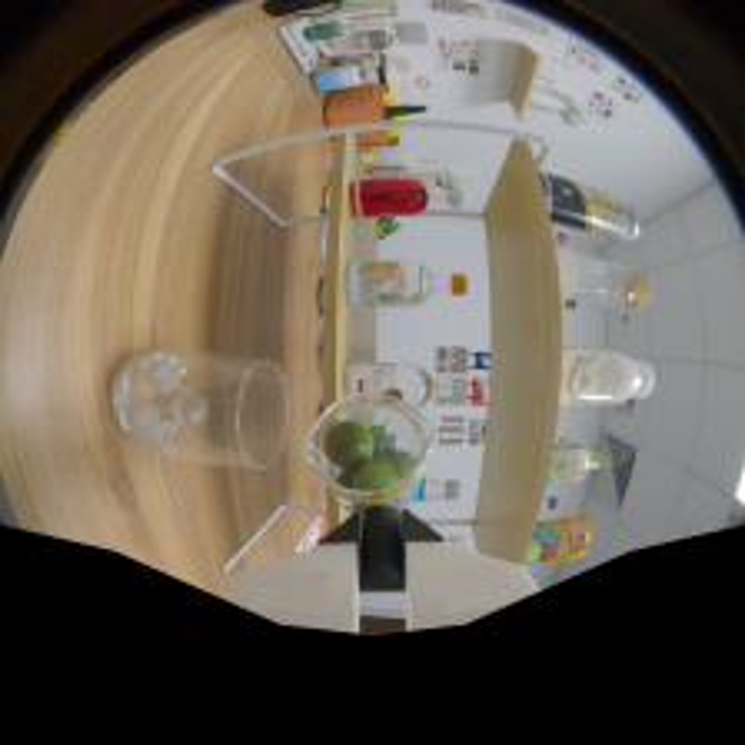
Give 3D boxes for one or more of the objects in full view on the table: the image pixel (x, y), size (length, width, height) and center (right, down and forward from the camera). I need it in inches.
clear drinking glass: [191, 407]; [2.5, 2.5, 5.4]; [-5.0, 0.9, 6.3] in

